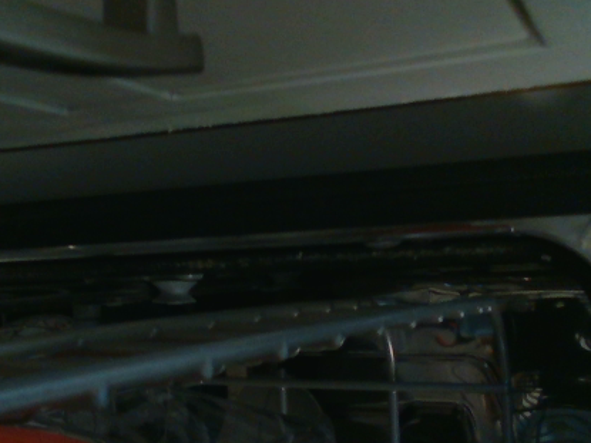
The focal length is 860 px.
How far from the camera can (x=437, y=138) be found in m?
0.373

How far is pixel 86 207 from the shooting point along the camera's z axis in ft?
1.439

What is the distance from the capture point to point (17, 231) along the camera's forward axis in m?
0.450

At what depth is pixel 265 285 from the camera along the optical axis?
42.4cm

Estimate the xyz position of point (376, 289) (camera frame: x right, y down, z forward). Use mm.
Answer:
(38, 32, 410)

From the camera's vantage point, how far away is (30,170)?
0.442 metres

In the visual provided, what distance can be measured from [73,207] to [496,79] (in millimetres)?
226

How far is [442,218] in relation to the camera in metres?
0.374

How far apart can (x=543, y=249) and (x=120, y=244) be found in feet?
0.659

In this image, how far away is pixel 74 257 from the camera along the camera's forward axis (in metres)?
0.441

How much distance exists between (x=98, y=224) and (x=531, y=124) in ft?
0.698

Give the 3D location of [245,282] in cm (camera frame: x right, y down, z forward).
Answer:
(-2.5, 3.0, 42.4)

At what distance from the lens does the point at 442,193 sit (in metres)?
0.374

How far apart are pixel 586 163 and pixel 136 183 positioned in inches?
8.22

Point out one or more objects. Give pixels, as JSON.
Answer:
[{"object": "rack wires", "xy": [215, 341]}]
